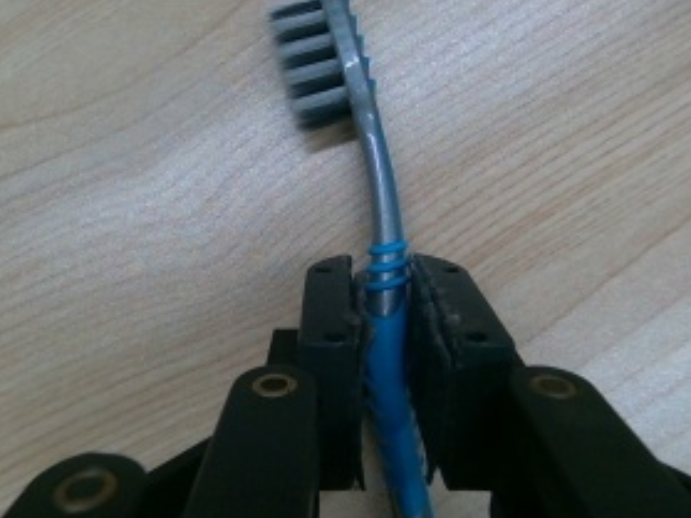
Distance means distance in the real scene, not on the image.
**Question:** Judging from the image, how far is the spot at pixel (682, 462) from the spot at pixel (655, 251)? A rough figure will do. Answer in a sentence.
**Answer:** I get 0.04 meters.

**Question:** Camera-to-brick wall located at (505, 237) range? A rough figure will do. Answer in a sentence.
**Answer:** I don't see any brick wall in this image.

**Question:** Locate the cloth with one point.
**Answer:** No cloth in view, so I can't say.

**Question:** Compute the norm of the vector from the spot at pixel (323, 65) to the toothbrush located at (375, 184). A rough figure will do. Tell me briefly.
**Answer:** Estimated: 0.03 meters.

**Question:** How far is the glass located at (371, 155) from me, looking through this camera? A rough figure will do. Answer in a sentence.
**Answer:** I don't see a glass.

